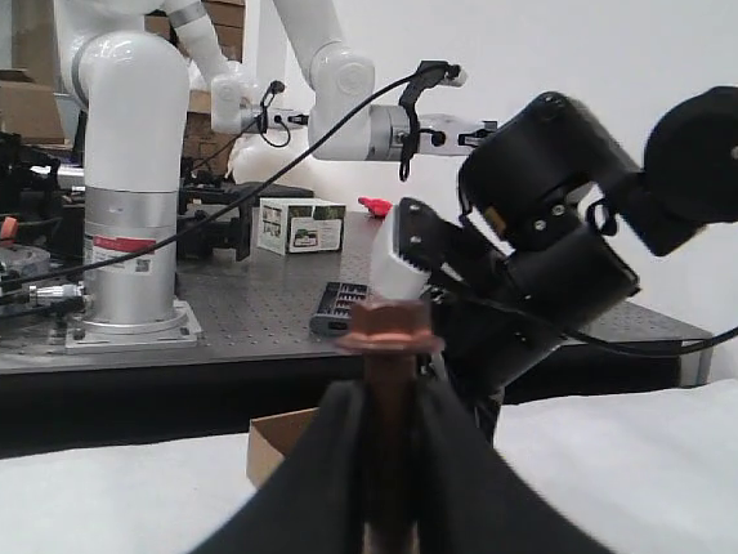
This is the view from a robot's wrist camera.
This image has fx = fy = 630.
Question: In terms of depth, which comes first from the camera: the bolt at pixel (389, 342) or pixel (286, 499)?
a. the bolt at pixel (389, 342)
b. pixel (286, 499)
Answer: b.

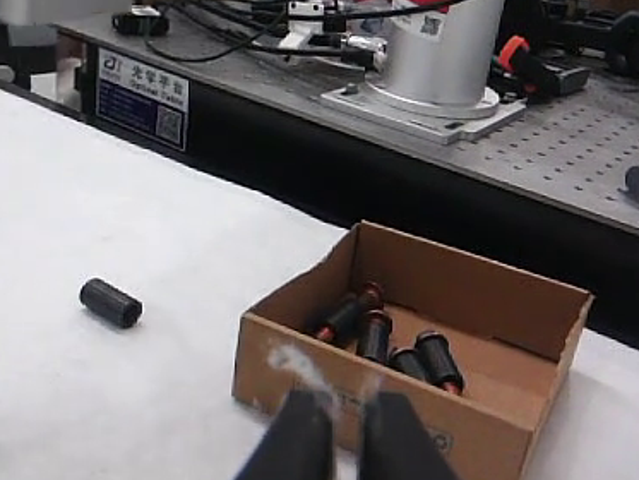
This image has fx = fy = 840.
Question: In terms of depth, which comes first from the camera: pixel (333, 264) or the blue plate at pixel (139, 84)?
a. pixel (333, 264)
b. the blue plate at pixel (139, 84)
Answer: a.

